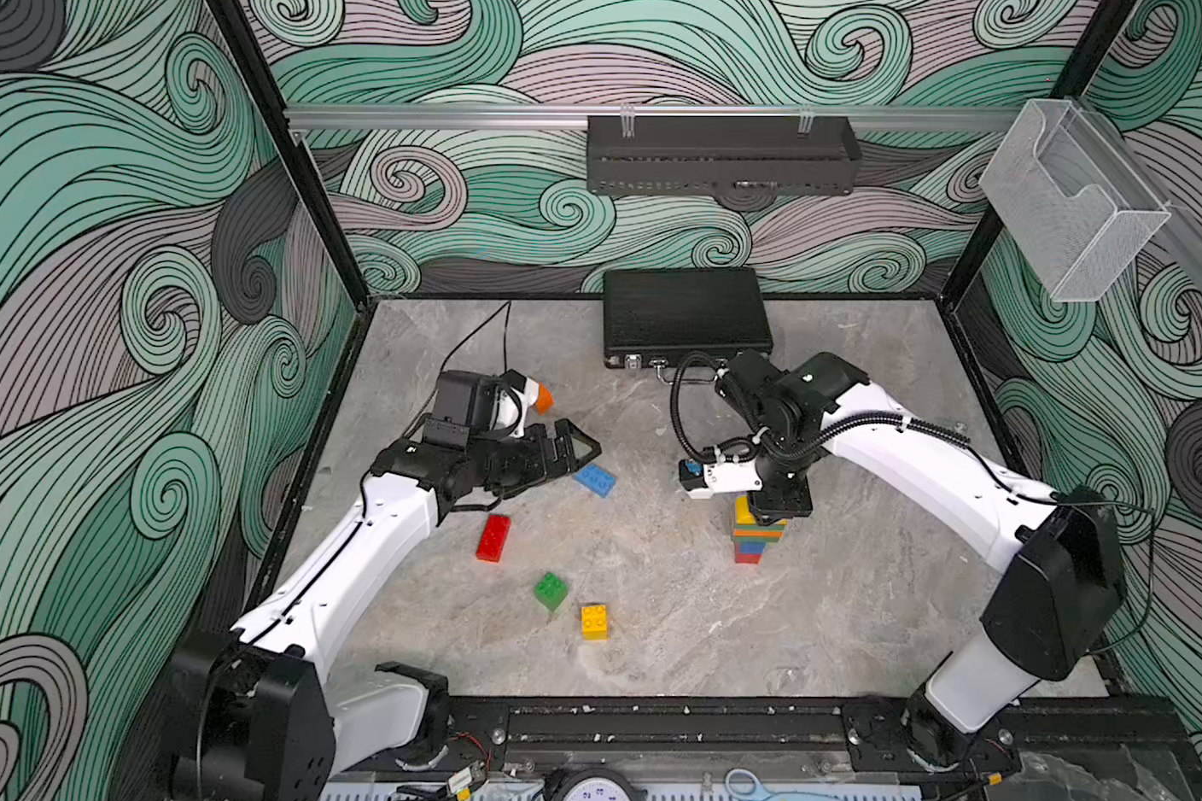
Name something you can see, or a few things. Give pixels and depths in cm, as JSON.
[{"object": "yellow square lego brick", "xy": [594, 619], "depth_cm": 80.7}, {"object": "black base rail", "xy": [786, 720], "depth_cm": 76.9}, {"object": "black hard case", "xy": [648, 317], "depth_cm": 113.4}, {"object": "red long lego brick", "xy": [497, 528], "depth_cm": 90.9}]
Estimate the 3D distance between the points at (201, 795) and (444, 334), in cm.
84.9
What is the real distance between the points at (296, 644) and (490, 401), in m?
0.302
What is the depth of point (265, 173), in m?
0.970
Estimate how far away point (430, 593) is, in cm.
86.8
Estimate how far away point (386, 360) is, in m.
1.139
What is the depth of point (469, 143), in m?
1.036
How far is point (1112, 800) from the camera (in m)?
0.708
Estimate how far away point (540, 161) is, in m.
1.059
